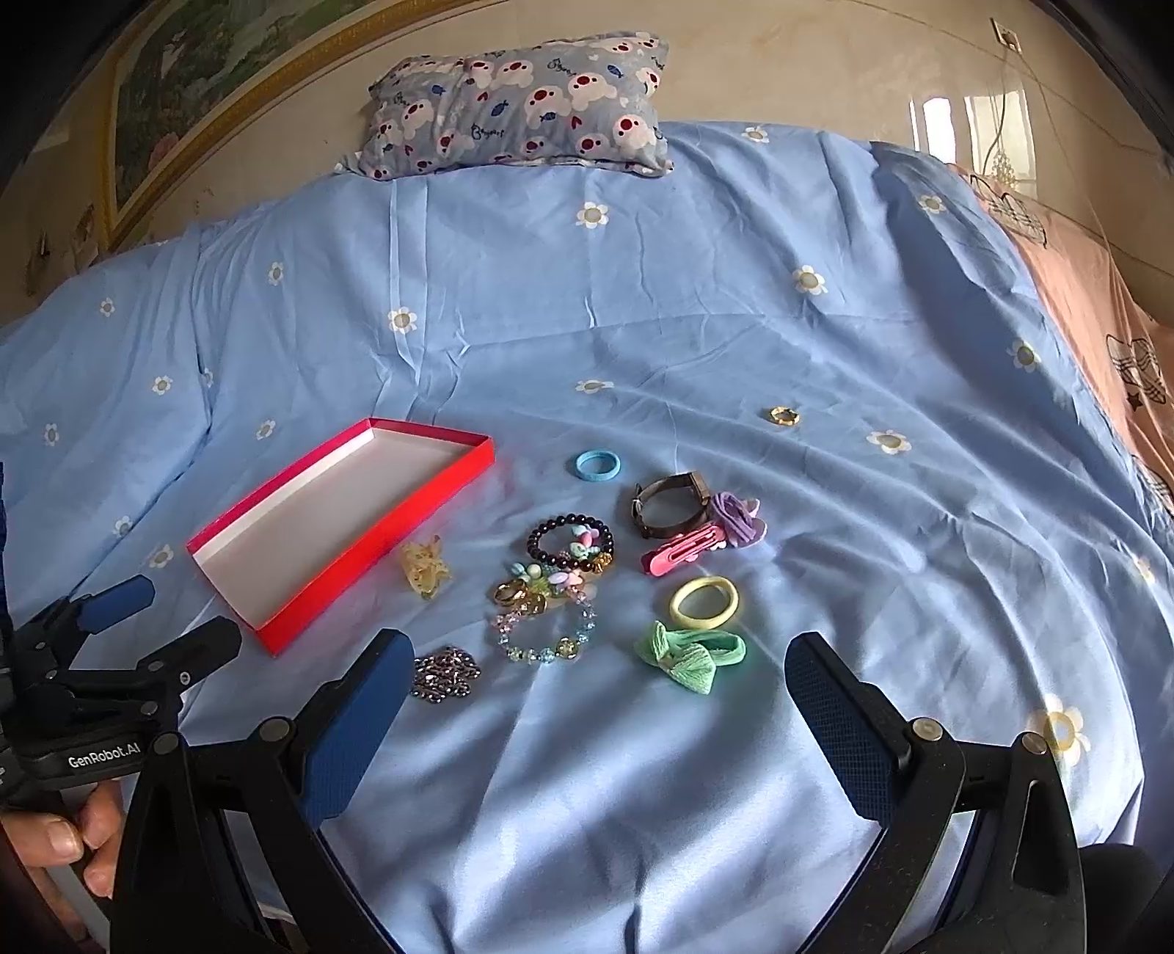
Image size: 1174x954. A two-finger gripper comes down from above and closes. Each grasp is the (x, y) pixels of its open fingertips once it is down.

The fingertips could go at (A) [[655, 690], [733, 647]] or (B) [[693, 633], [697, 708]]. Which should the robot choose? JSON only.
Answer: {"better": "B", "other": "slips"}

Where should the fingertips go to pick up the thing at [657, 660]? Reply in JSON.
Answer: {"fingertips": [[693, 635], [703, 704]]}

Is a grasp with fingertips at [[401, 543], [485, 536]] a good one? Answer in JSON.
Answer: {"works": false, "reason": "misses"}

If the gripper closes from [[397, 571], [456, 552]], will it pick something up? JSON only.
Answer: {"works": true}

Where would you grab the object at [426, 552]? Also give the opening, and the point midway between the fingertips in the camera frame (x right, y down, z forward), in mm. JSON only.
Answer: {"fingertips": [[395, 586], [461, 555]], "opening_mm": 53, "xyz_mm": [-119, 48, 303]}

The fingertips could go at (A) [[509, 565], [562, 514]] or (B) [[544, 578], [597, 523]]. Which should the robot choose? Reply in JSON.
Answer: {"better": "B", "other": "slips"}

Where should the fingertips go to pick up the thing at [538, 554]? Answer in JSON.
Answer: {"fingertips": [[538, 580], [601, 522]]}

